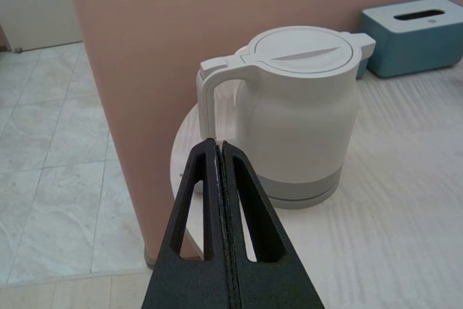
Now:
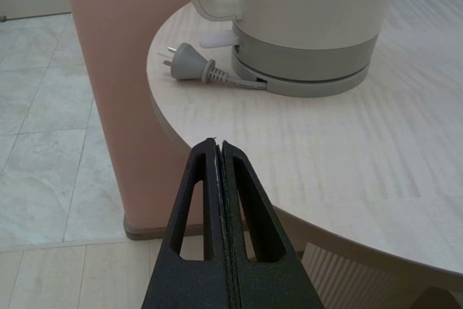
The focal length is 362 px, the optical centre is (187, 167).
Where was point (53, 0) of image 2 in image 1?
[65, 31]
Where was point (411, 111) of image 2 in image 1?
[368, 222]
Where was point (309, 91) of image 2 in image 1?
[293, 206]
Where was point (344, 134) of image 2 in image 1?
[317, 246]
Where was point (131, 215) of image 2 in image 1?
[151, 247]
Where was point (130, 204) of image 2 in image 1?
[150, 240]
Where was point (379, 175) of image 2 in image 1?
[339, 284]
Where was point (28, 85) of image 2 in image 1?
[48, 118]
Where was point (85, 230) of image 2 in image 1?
[109, 261]
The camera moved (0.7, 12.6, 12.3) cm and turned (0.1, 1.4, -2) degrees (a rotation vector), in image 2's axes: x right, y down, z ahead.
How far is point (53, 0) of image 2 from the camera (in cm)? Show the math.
Same point in image 1: (65, 31)
Lens distortion: small
With the camera's turn undone = (65, 31) rotated by (-0.1, -1.4, 2) degrees = (60, 26)
Parallax in y = 26 - 0 = 26 px
Pixels from centre = 26 - 167 = -141 px
Depth = (focal length × move down - pixels from centre × move ahead) / parallax = (362 × 12.6 - (-141) × 12.3) / 26 = (4561.2 - (-1734.3)) / 26 = 6295.5 / 26 = 242.1 cm
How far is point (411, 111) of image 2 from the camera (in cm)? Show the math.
Same point in image 1: (368, 222)
Lens distortion: small
With the camera's turn undone = (368, 222) rotated by (-0.1, -1.4, 2) degrees = (355, 228)
Parallax in y = 228 - 111 = 117 px
Pixels from centre = 228 - 167 = 61 px
Depth = (focal length × move down - pixels from centre × move ahead) / parallax = (362 × 12.6 - 61 × 12.3) / 117 = (4561.2 - 750.3) / 117 = 3810.9 / 117 = 32.6 cm
